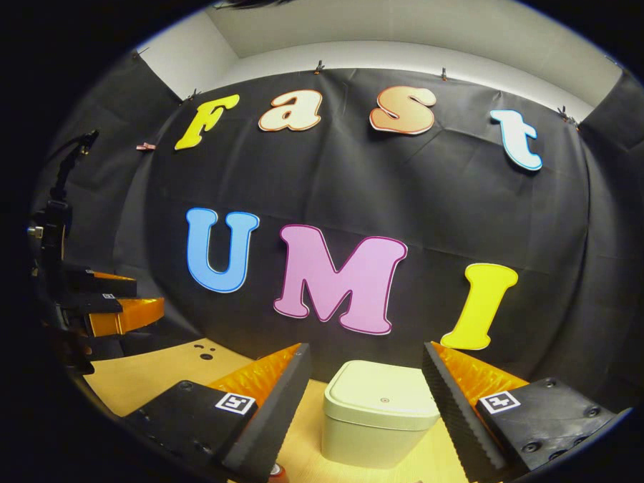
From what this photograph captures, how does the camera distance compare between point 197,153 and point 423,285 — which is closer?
point 423,285

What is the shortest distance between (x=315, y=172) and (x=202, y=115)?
68.6cm

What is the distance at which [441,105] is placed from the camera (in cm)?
55.4

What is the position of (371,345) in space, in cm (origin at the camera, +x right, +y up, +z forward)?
(13.4, -35.3, 61.4)

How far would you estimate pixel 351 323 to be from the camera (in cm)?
61.6

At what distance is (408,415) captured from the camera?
8.70 inches

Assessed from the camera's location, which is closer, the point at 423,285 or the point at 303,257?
the point at 423,285

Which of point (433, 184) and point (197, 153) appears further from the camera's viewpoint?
point (197, 153)

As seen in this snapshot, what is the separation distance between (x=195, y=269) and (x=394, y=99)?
95.3 cm

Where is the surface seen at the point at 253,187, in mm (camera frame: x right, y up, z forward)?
(-218, 188, 685)

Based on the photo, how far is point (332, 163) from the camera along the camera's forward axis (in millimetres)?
633

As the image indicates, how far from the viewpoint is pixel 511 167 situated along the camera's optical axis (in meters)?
0.477

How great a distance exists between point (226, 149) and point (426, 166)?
2.169 feet

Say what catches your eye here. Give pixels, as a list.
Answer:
- wooden desktop (151,374)

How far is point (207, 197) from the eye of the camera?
28.73 inches

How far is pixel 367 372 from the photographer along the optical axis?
391 mm

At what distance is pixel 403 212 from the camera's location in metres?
0.572

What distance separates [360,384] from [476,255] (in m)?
0.459
